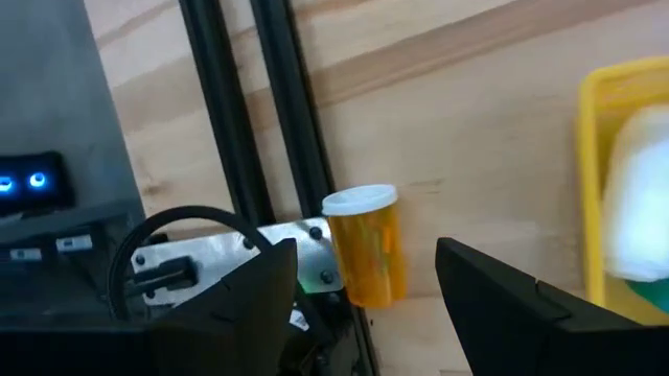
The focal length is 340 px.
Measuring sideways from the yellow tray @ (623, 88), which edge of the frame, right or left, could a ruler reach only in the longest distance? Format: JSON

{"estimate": "left"}

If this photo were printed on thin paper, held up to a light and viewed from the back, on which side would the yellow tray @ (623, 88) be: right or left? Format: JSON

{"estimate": "left"}

